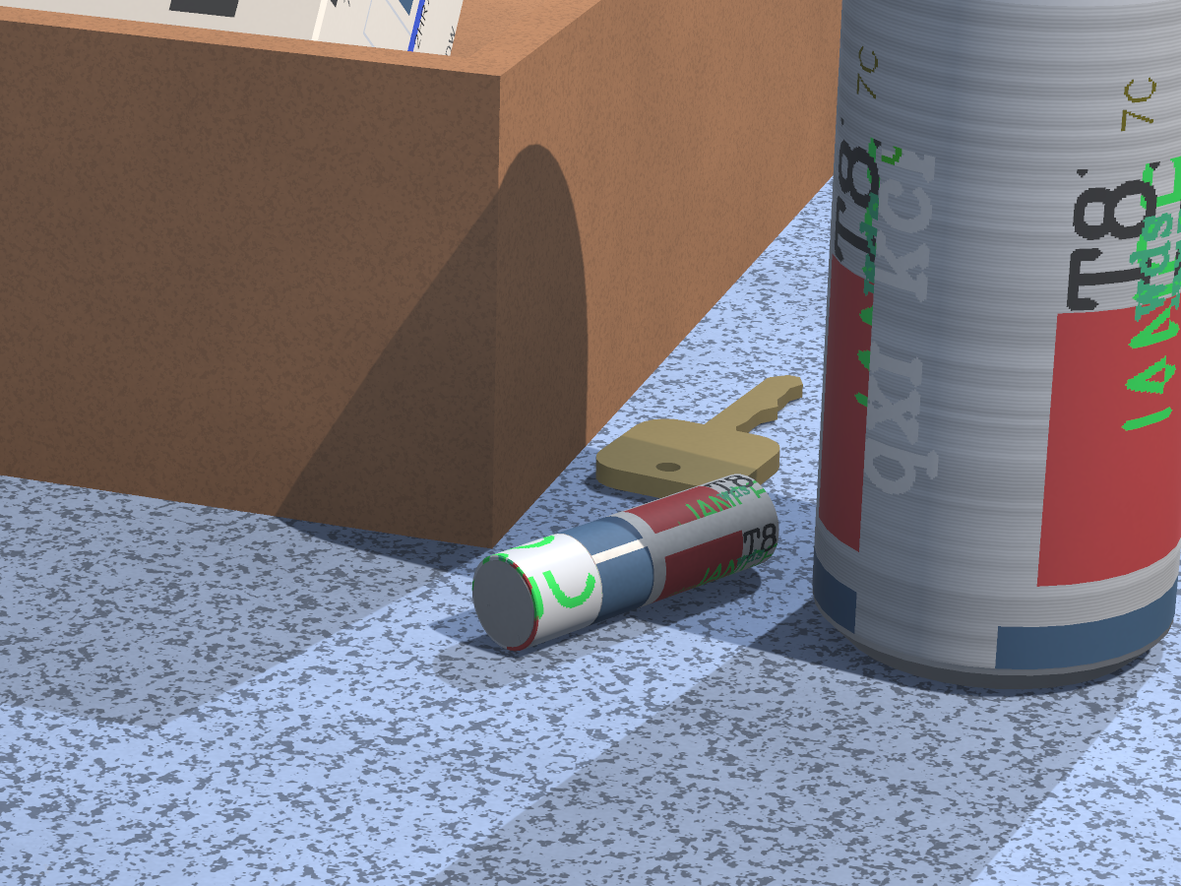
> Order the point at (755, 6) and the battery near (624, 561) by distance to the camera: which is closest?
The battery near (624, 561) is nearer the lens.
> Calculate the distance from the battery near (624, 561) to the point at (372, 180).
Straight line: 7.0 cm.
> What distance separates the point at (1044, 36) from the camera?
Depth: 48.5 cm.
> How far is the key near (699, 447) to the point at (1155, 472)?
About 10.4 cm apart.
